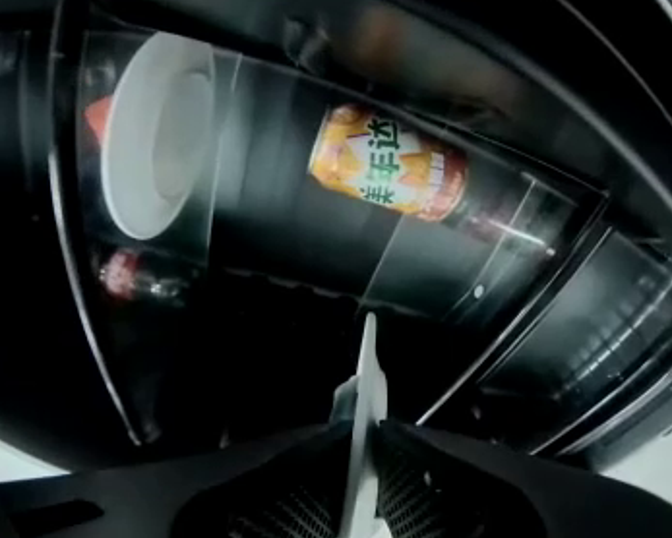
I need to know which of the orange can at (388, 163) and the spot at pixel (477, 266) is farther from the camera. The spot at pixel (477, 266)
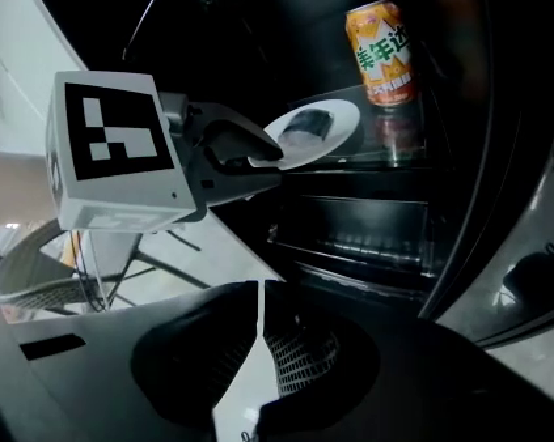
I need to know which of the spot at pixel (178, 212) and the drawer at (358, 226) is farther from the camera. The drawer at (358, 226)
